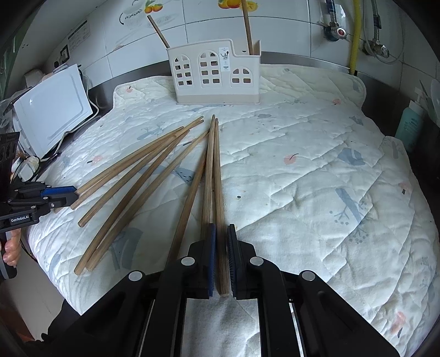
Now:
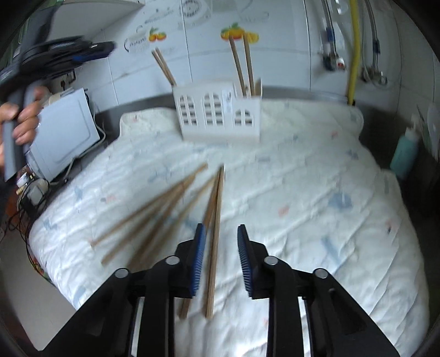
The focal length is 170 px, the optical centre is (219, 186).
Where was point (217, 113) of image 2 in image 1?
[214, 72]
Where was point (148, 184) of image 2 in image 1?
[138, 141]
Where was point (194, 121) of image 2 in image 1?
[189, 82]
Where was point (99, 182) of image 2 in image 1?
[88, 148]
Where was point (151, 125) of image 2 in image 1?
[145, 94]
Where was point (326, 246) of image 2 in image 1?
[342, 199]
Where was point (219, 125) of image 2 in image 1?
[216, 84]
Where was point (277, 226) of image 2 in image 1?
[284, 174]
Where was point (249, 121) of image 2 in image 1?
[248, 79]
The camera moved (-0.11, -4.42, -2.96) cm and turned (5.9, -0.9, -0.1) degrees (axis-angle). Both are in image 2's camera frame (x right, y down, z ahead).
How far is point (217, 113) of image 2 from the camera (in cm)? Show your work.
In image 1: (214, 72)
Lens distortion: too large to triangulate
Depth by eye ≈ 32.9 cm
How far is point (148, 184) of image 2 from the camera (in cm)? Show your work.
In image 1: (138, 141)
Lens distortion: too large to triangulate
Depth by eye ≈ 28.6 cm
